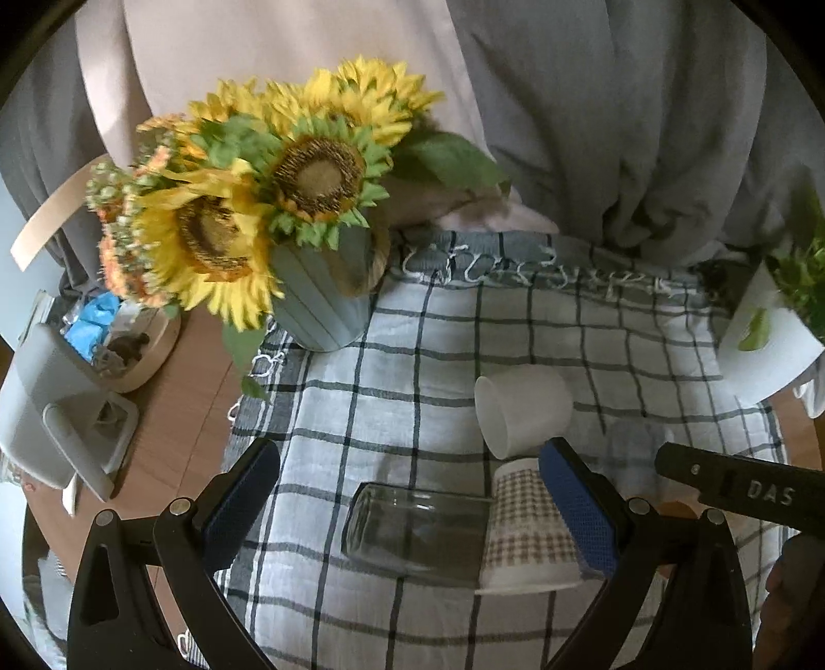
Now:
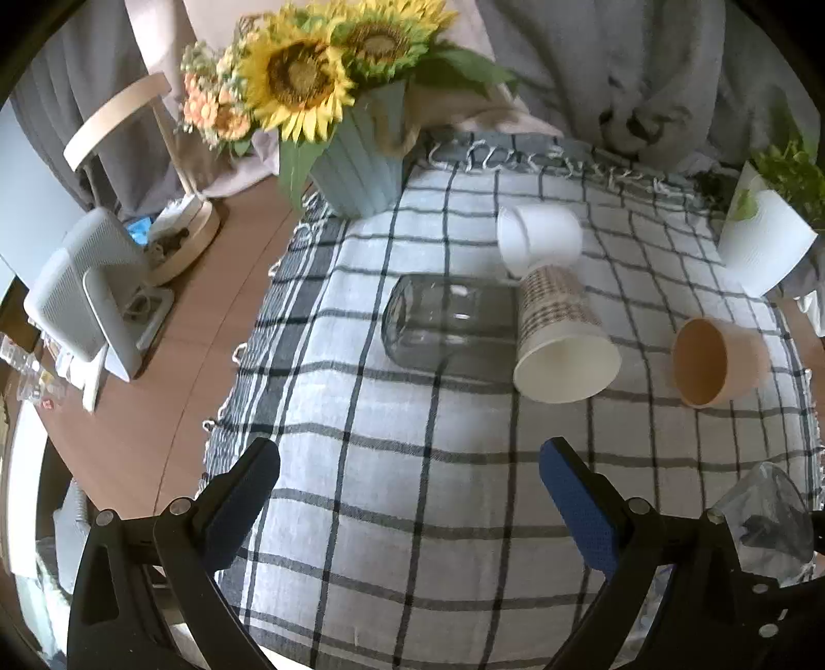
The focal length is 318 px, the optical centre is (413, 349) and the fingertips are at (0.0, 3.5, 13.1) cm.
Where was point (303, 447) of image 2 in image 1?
[278, 616]
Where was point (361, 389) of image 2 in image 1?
[327, 575]
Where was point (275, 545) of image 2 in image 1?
out of view
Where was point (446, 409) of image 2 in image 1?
[410, 600]
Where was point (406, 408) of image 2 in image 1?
[371, 597]
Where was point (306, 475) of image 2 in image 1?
[283, 637]
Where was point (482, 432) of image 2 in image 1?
[444, 619]
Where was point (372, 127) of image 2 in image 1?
[326, 266]
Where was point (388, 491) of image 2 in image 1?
[362, 660]
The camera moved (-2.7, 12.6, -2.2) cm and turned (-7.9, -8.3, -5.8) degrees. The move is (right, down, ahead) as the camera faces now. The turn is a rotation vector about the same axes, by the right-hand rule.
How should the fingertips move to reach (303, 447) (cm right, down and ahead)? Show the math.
Match in image 1: (278, 616)
Lens distortion: too large to triangulate
Estimated depth ≈ 21.3 cm
Right of the camera ≈ -8.0 cm
Down from the camera ≈ 7.1 cm
Offset = (right, down, depth) - fingertips = (-8.0, 7.1, 21.3) - (0.0, 3.5, 13.1) = (-8.0, 3.6, 8.2) cm
Is that point where the fingertips would close? no
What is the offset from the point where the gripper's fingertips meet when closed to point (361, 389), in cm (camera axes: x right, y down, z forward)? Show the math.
Match in image 1: (327, 575)
Lens distortion: too large to triangulate
Estimated depth ≈ 23.4 cm
Right of the camera = (x - centre x) · depth / focal length = (361 - 413) · 23.4 / 318 = -3.8 cm
Down from the camera = (y - centre y) · depth / focal length = (389 - 349) · 23.4 / 318 = 2.9 cm
Offset = (right, down, depth) - fingertips = (-3.8, 2.9, 23.4) - (0.0, 3.5, 13.1) = (-3.8, -0.6, 10.3) cm
Is that point where the fingertips would close? no
